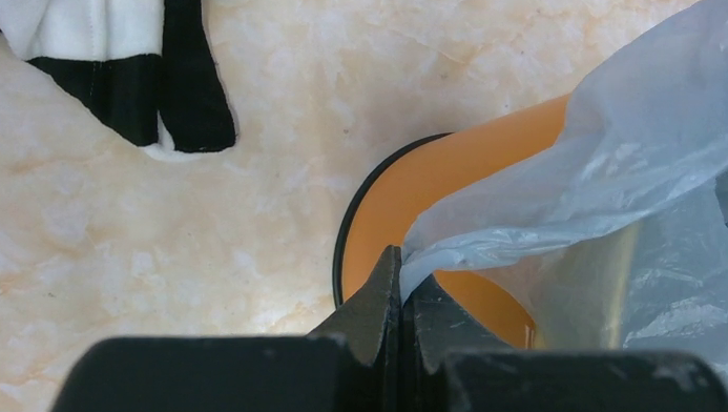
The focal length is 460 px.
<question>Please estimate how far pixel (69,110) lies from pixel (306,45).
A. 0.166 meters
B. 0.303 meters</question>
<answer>A</answer>
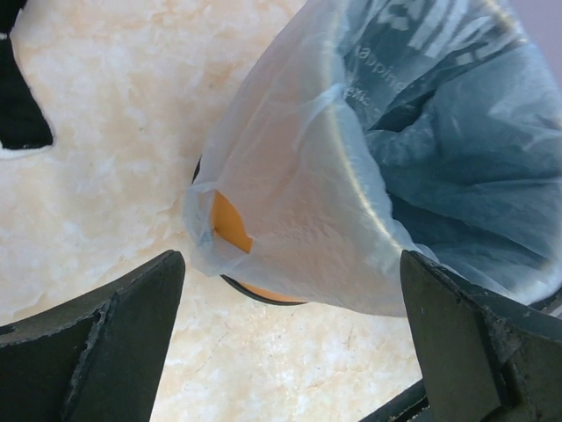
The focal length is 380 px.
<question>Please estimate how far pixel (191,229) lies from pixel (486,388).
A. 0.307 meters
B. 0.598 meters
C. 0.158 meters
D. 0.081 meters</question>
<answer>A</answer>
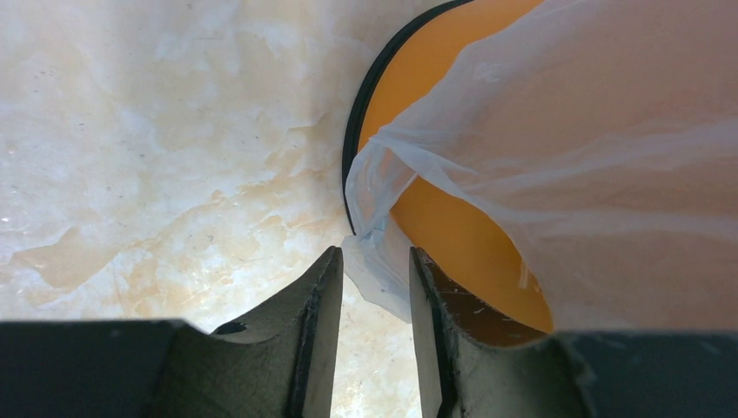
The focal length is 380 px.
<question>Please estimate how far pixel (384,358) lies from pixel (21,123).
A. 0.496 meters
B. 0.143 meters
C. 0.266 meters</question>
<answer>C</answer>
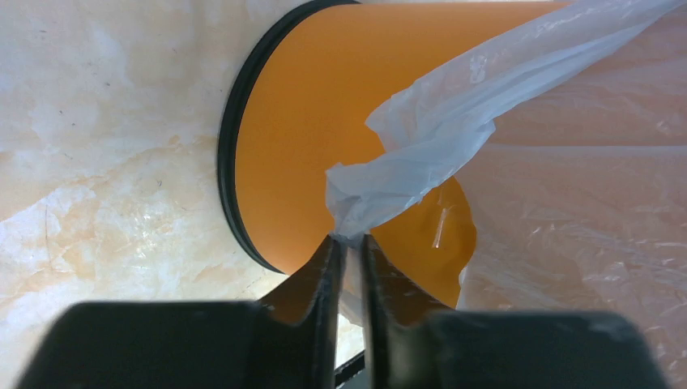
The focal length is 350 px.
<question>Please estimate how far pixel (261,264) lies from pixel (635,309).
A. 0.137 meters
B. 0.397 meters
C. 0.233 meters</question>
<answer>C</answer>
